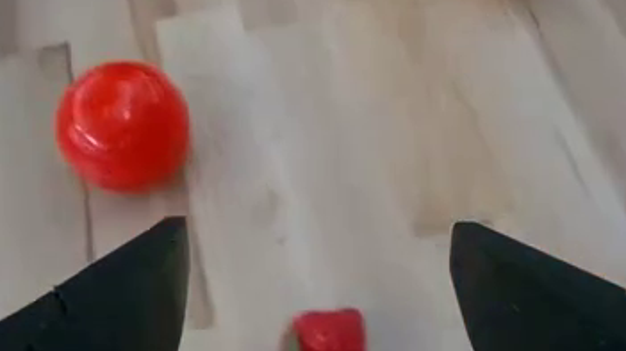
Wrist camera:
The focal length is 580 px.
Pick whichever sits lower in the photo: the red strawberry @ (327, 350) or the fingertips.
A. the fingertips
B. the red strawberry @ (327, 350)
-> B
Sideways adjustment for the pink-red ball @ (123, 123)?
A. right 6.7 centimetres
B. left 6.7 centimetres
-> B
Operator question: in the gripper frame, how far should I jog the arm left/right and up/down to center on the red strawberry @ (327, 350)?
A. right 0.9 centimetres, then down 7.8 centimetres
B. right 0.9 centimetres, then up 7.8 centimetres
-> A
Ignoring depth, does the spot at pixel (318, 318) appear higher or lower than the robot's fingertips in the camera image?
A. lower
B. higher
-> A
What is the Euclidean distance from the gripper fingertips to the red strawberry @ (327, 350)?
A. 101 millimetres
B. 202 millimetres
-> A
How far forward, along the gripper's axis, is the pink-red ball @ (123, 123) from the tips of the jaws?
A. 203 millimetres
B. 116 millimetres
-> B
